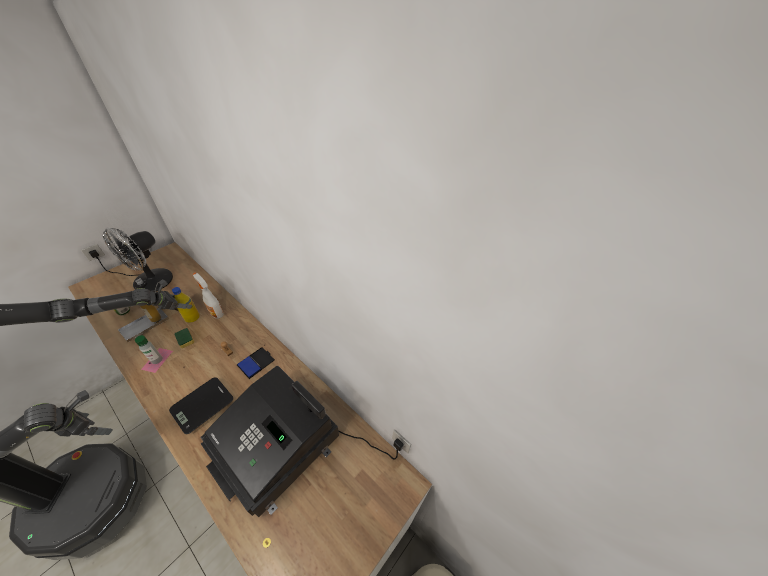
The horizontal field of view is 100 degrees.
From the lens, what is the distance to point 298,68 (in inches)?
23.56

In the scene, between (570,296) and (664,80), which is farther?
(570,296)

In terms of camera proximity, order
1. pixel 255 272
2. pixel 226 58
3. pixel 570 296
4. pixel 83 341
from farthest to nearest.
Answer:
pixel 83 341
pixel 255 272
pixel 226 58
pixel 570 296

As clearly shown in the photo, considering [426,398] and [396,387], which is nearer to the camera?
[426,398]

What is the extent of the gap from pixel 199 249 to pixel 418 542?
2.11 meters

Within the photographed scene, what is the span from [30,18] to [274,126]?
1.56 metres

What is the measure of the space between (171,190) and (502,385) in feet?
5.82

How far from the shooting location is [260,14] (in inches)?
23.35

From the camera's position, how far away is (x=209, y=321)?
1.76 meters

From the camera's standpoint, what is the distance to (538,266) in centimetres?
47.6

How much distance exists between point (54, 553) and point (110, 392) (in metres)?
1.06

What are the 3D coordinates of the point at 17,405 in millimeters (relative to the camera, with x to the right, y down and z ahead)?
(-2312, 741, 2028)

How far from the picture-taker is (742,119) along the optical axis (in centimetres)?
27.6

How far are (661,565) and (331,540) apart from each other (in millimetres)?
934

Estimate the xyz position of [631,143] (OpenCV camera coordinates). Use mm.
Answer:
(257, -150, 334)

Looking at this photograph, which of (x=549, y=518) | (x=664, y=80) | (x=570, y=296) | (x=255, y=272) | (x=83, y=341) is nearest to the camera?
(x=664, y=80)

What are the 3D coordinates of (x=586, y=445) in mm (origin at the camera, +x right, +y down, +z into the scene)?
(376, 292, 597)

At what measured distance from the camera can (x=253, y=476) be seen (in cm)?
111.5

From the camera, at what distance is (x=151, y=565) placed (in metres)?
1.72

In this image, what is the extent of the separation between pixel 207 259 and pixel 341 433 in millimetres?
1255

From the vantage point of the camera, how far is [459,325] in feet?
2.18

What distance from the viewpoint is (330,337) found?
1.19 meters
